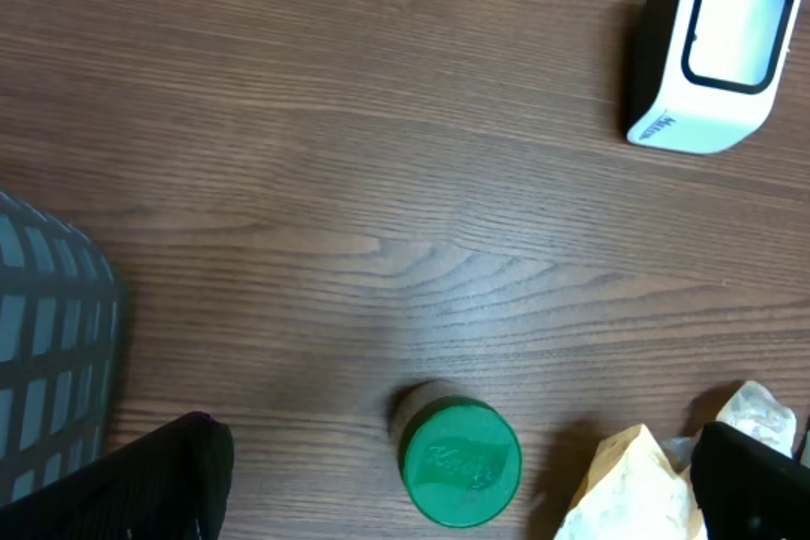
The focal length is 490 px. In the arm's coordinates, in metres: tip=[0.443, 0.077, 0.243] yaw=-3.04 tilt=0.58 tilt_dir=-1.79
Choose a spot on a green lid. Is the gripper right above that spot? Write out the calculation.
Green lid: pixel (462, 452)
Spot straight below the gripper: (381, 352)
Error right in the image ≈ 0.040 m
Error up in the image ≈ -0.046 m
Image right, in the arm's axes = (cos(yaw), sin(yaw)) = (cos(-3.04), sin(-3.04)) = (-0.995, -0.101)
Image up, in the arm's axes = (-sin(yaw), cos(yaw)) = (0.101, -0.995)
Move = error right × image right + error up × image up = 0.040 × (-0.995, -0.101) + (-0.046) × (0.101, -0.995) = (-0.044, 0.042) m
New position = tip + move = (0.443, 0.077) + (-0.044, 0.042) = (0.399, 0.119) m
Length of the move = √((-0.044)² + 0.042²) = 0.061 m
Lined up (within 0.02 m)? 0.061 ≥ 0.02, so no
